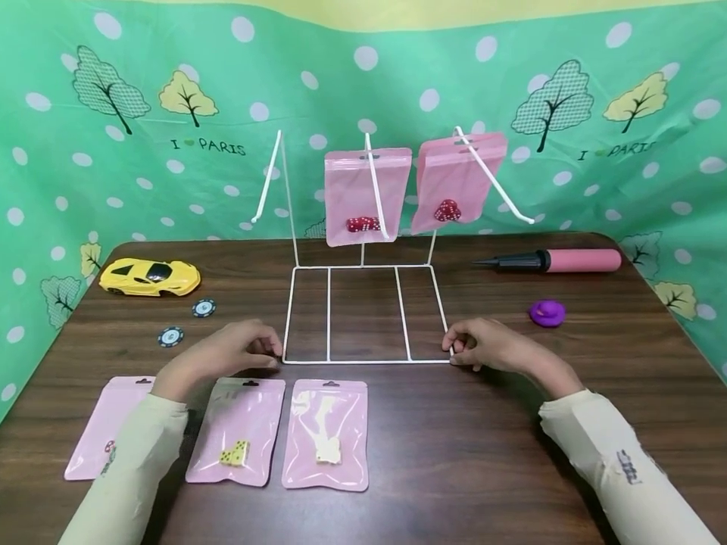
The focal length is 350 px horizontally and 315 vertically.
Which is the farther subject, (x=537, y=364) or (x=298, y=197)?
(x=298, y=197)

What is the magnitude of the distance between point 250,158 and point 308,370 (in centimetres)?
37.0

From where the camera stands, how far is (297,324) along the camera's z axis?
575 mm

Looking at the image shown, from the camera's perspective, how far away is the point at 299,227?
675 mm

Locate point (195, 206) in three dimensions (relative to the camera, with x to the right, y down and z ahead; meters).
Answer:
(-0.312, -0.137, 0.633)

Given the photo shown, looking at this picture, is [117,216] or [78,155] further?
[117,216]

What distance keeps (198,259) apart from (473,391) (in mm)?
553

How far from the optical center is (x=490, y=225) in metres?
0.708

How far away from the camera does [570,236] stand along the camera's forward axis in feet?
2.435

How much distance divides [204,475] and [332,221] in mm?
384

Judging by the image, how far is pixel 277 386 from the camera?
0.498m

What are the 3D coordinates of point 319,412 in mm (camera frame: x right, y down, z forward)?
(-59, 206, 464)

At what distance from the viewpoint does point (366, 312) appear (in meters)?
0.593

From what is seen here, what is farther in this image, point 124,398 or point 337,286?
point 337,286

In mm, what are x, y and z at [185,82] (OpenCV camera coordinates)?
(-230, -273, 438)

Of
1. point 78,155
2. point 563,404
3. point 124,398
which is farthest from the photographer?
point 78,155

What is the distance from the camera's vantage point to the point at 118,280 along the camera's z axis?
58.9cm

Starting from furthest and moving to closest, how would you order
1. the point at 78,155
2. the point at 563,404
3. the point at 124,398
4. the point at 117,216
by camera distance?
the point at 117,216
the point at 78,155
the point at 124,398
the point at 563,404

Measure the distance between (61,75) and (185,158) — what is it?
18.0 cm

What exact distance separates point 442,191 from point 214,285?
431 millimetres

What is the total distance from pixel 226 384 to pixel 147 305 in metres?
0.236

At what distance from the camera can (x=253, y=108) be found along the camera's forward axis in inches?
18.57

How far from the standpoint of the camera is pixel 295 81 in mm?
453
